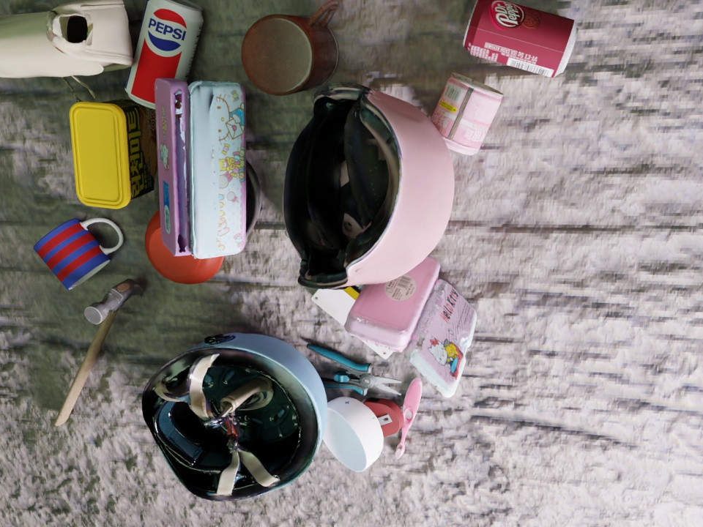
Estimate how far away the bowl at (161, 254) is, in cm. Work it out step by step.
Edge pixels: (146, 227), (214, 275)
Physical span ≈ 11.8 cm
Span in the image = sqrt((214 - 146)^2 + (275 - 227)^2) = 83 px
Focal length ≈ 670 px
Distance from the camera = focal length * physical span / span in the image = 670 * 11.8 / 83 = 95.3 cm
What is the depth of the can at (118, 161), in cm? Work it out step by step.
Edge pixels: (114, 100), (113, 209)
Physical span ≈ 14.3 cm
Span in the image = sqrt((114 - 113)^2 + (209 - 100)^2) = 109 px
Distance from the camera = focal length * physical span / span in the image = 670 * 14.3 / 109 = 87.9 cm
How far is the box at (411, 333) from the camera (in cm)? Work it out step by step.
Edge pixels: (353, 304), (461, 376)
Physical span ≈ 15.5 cm
Span in the image = sqrt((461 - 353)^2 + (376 - 304)^2) = 130 px
Distance from the camera = focal length * physical span / span in the image = 670 * 15.5 / 130 = 79.9 cm
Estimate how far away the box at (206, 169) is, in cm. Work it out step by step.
Edge pixels: (199, 80), (203, 259)
Physical span ≈ 22.0 cm
Span in the image = sqrt((203 - 199)^2 + (259 - 80)^2) = 179 px
Distance from the camera = focal length * physical span / span in the image = 670 * 22.0 / 179 = 82.3 cm
